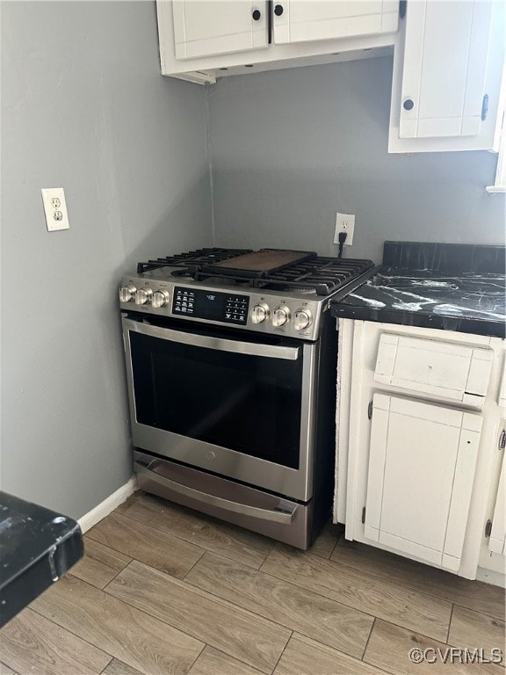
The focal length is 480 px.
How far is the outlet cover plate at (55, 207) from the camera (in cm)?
145.8
